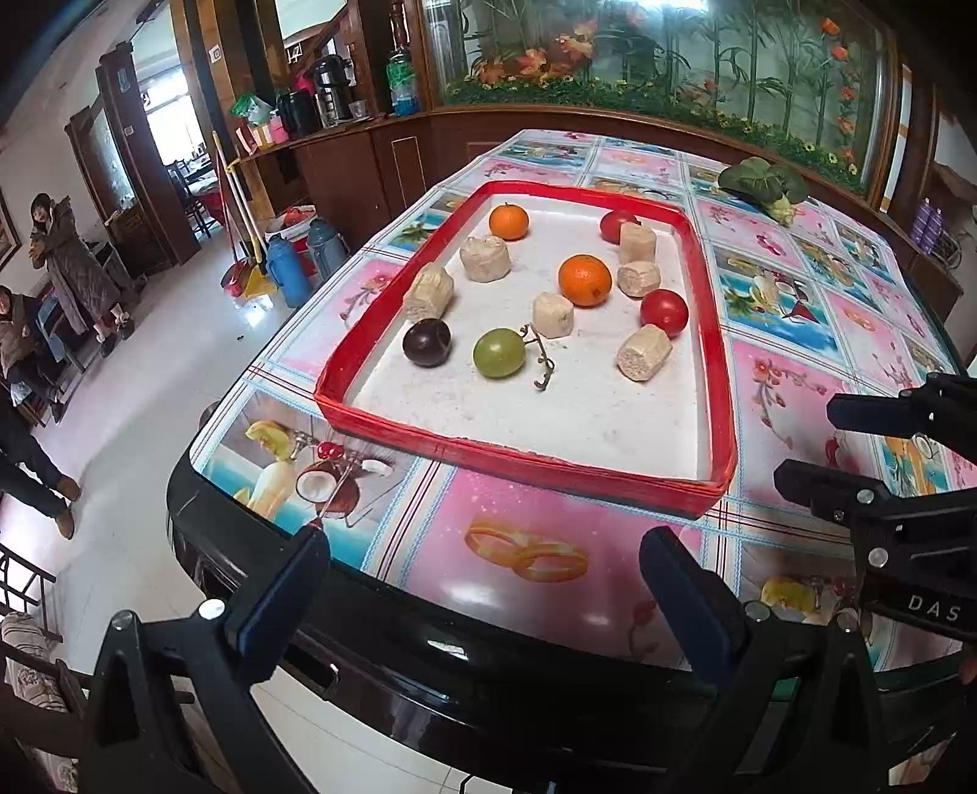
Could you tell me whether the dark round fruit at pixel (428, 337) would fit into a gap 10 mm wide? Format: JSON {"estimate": false}
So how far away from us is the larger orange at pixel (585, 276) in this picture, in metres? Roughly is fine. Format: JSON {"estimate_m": 0.22}
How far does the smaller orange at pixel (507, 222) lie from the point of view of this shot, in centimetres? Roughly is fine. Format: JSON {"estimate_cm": 28}
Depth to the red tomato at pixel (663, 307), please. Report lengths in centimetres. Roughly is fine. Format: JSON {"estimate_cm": 20}
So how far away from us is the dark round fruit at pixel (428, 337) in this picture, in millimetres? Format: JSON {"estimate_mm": 202}
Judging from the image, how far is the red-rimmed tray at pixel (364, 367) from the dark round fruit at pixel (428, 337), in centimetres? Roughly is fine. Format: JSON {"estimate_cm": 4}
